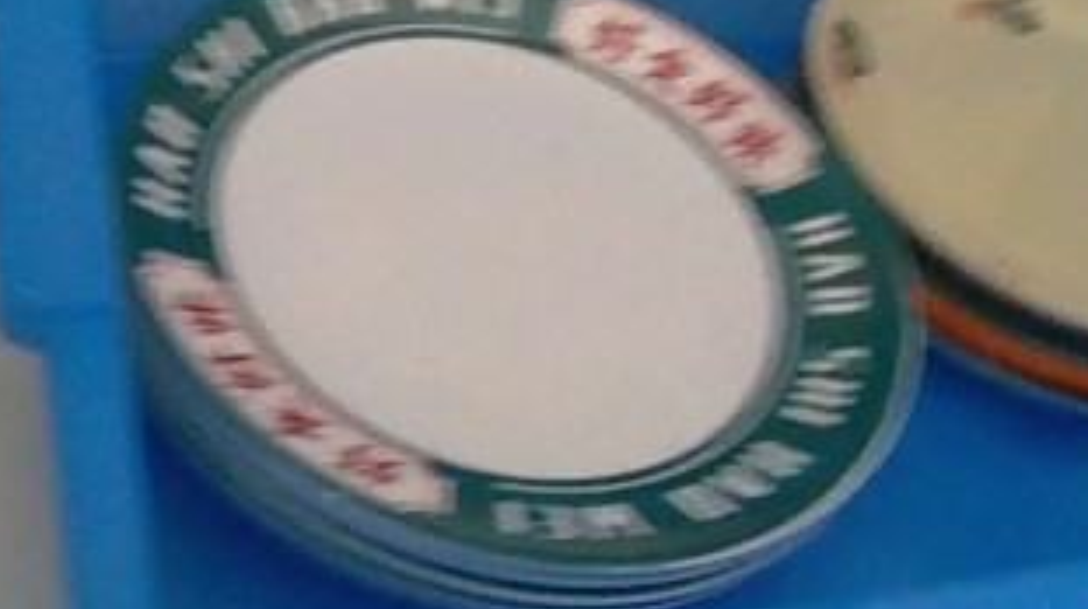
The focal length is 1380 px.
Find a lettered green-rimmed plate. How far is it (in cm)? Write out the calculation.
Position in the image: (488, 253)
Endpoints: (128, 127), (899, 423)
Span in the image = √((899 − 128)² + (423 − 127)²) = 826 px
Physical span ≈ 17.8 cm
Depth = focal length × physical span ÷ span in the image = 1380 × 17.8 ÷ 826 = 29.7 cm
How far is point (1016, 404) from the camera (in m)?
0.35
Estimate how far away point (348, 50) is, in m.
0.35
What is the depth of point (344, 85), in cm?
34.0
